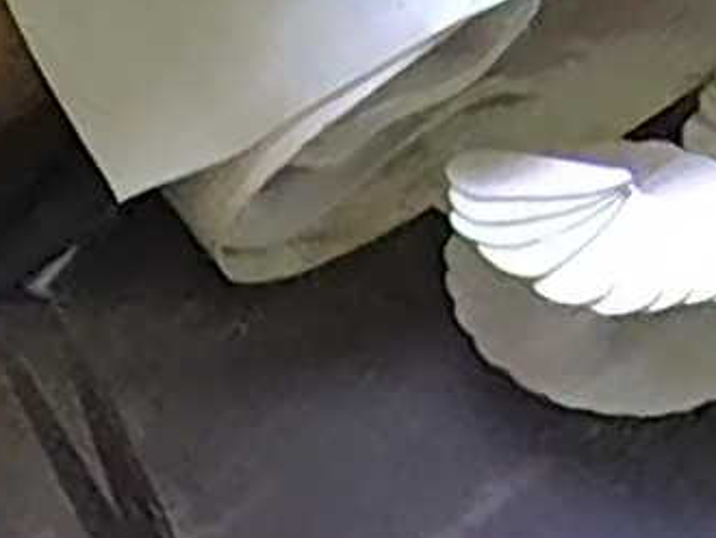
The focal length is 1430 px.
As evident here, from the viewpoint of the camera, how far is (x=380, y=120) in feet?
1.985

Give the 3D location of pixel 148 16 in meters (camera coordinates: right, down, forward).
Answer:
(-0.087, -0.105, 0.590)

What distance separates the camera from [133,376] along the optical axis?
22.50 inches

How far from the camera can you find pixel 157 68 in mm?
586

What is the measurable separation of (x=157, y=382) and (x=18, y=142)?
151mm

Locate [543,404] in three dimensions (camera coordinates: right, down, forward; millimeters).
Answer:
(72, 53, 570)

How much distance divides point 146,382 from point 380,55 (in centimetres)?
16.1

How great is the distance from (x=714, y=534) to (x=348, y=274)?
184 mm

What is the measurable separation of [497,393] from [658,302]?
0.260ft

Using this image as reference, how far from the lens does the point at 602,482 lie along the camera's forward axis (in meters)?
0.541

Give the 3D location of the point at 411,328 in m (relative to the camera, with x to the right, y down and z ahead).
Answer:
(0.022, 0.025, 0.599)

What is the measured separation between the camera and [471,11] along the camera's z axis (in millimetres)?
565

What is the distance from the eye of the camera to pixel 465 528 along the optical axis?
1.730ft

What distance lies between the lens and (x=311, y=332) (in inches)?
23.20

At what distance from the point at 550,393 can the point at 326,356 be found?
89mm

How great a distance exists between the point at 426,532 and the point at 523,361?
89mm

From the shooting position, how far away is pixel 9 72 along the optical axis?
0.640m

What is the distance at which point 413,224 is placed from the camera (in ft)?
2.118
